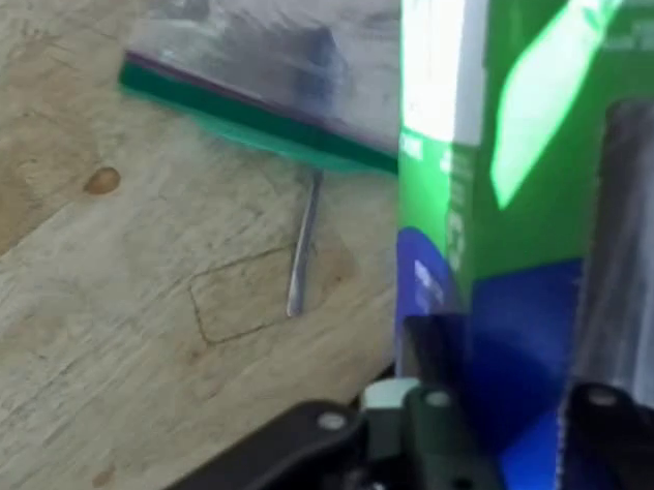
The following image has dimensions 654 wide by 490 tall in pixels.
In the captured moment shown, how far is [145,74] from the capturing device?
35.9 centimetres

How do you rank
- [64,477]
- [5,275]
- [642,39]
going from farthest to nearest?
1. [64,477]
2. [5,275]
3. [642,39]

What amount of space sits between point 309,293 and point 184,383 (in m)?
0.083

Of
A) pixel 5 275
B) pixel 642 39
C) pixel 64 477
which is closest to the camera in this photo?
pixel 642 39

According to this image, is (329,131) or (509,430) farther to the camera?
(329,131)

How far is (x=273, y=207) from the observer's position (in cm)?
40.0

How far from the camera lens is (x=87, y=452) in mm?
387

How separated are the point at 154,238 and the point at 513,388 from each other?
0.913 ft

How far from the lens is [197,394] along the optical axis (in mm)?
405

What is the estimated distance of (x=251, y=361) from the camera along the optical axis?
0.413 m

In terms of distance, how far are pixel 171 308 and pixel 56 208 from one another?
0.250 ft

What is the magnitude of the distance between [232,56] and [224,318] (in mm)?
135

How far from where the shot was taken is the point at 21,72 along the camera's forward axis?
1.117 feet

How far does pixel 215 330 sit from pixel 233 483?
30.2 cm

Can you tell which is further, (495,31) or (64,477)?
(64,477)

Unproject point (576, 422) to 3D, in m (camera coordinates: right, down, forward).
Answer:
(0.040, 0.029, 0.122)

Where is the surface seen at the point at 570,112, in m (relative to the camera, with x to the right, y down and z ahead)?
(0.037, -0.020, 0.116)

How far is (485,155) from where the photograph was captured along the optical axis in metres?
0.120

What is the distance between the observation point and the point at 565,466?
4.02 inches

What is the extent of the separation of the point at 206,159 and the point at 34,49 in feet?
0.303

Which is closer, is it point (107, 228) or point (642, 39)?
point (642, 39)

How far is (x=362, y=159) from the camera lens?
39.9 centimetres

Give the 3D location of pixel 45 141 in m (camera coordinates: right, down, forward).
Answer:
(-0.130, -0.048, 0.350)
